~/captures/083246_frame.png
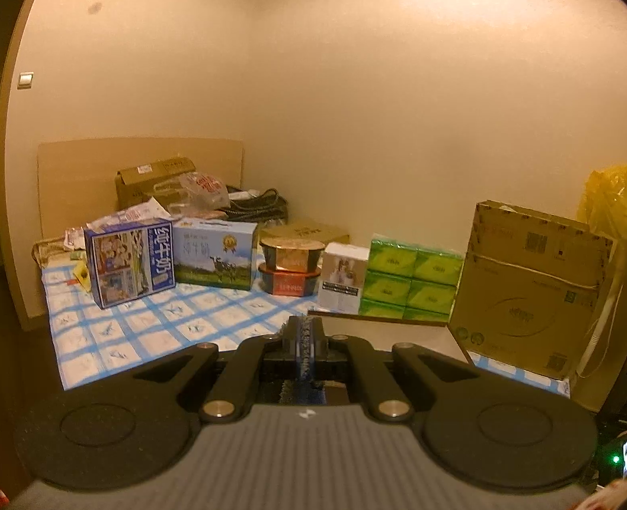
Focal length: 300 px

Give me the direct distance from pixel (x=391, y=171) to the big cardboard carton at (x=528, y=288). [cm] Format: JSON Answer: {"result_cm": 90.4}
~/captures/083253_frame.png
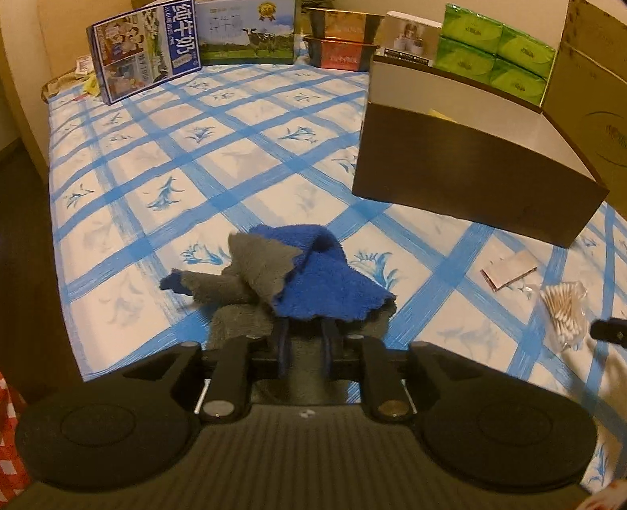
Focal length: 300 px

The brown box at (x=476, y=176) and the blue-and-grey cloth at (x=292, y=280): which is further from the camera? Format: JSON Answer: {"result": "brown box"}
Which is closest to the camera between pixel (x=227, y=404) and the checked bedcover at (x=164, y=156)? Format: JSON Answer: {"result": "pixel (x=227, y=404)"}
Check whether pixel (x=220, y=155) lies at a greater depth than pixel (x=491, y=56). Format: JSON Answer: {"result": false}
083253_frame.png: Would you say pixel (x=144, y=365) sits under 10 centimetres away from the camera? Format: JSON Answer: {"result": true}
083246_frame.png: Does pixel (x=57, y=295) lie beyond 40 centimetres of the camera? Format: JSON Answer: {"result": true}
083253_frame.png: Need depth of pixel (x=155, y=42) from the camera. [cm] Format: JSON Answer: {"result_cm": 51.4}
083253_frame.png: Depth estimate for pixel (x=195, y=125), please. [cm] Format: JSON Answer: {"result_cm": 44.2}
